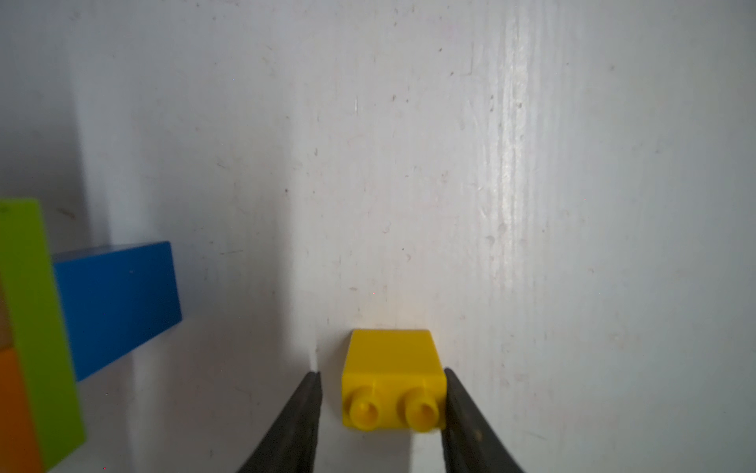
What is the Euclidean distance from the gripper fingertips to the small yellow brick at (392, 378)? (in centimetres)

1.9 centimetres.

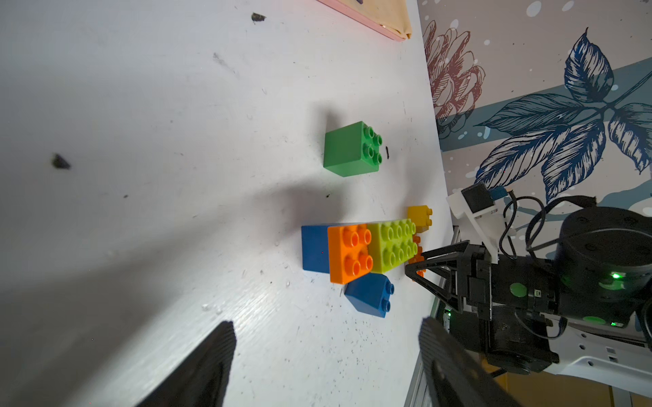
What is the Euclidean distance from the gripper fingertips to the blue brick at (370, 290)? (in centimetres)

12.5 centimetres.

